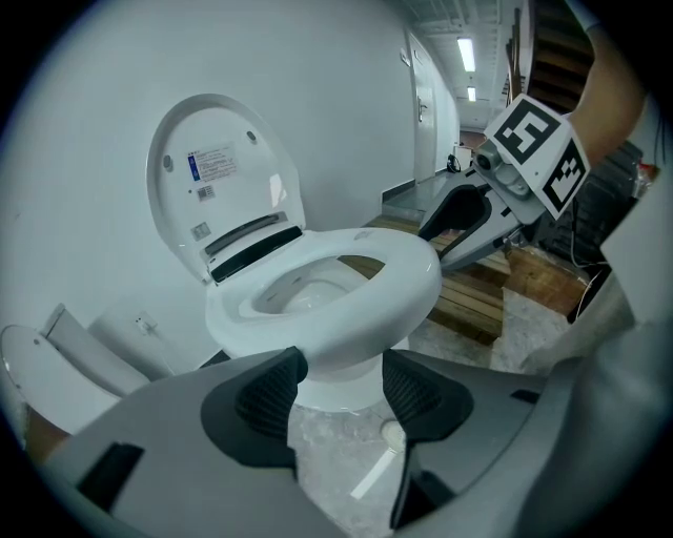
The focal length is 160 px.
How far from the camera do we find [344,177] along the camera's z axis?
0.862 metres

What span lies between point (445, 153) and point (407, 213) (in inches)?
128.09

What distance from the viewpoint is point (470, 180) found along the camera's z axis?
14.1 centimetres

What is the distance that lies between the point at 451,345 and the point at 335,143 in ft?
3.840

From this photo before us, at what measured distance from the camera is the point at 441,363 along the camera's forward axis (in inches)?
2.37

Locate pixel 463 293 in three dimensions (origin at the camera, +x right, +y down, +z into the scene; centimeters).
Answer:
(62.9, 11.4, 68.5)

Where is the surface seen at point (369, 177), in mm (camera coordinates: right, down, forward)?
(219, -678, 1036)

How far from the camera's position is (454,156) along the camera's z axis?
3.146 m

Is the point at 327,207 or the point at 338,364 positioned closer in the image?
the point at 338,364

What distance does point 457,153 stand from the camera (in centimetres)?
323.4

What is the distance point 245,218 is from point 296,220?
17.0 cm

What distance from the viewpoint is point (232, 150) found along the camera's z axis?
0.361 metres

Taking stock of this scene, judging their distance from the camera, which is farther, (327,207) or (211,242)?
(327,207)

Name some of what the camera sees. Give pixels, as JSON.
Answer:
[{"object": "seat", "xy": [400, 267]}]

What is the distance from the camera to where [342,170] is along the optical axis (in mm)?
832

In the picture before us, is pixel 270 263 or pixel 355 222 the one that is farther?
pixel 355 222

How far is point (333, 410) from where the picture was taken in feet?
0.728

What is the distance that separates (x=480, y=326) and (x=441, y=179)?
265.2 centimetres
